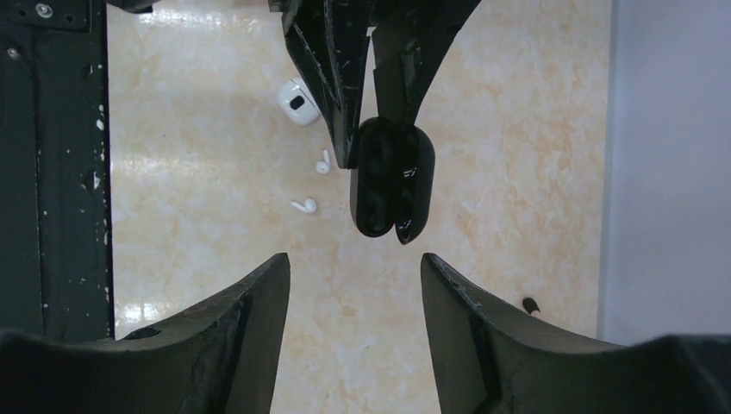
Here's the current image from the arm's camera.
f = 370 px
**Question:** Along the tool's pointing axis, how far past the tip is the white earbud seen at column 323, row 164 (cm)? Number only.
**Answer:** 26.6

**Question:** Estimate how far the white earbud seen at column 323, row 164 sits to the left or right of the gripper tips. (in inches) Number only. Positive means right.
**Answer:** -1.9

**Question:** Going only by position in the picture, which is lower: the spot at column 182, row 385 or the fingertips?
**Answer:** the spot at column 182, row 385

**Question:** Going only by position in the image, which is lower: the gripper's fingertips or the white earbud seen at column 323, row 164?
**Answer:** the gripper's fingertips

